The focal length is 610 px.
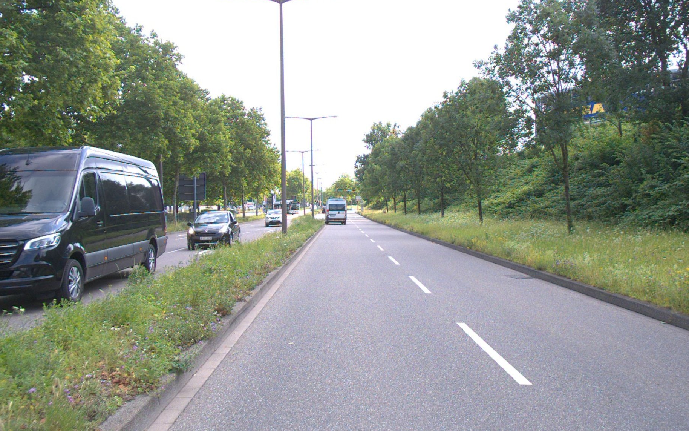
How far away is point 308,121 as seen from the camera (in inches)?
2415

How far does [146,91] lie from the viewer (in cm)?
3580

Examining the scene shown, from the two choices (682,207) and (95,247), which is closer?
(95,247)

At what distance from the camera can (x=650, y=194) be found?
859 inches

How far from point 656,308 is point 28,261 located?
392 inches

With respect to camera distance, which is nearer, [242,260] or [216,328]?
[216,328]

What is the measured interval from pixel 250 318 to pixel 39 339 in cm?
350

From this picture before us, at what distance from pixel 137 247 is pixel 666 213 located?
16690 millimetres

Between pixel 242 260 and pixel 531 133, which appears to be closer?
pixel 242 260

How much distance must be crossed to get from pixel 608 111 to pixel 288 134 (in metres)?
16.2

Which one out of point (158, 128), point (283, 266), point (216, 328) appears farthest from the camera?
point (158, 128)

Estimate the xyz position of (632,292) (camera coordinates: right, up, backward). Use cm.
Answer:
(485, -124, -1019)

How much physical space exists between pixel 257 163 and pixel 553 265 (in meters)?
68.0

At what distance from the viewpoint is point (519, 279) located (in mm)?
13787

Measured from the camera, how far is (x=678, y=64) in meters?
27.5

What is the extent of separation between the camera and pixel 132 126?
37154 millimetres

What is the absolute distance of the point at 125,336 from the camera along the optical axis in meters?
5.85

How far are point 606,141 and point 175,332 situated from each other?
3204 cm

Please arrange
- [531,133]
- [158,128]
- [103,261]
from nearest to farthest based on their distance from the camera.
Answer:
[103,261], [531,133], [158,128]

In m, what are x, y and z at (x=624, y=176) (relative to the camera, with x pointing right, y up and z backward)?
(11.81, 1.58, -25.49)

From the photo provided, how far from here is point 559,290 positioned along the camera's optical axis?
38.9 ft

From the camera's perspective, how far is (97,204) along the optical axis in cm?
1234

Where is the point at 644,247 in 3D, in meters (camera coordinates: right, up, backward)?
(8.08, -0.81, -16.27)
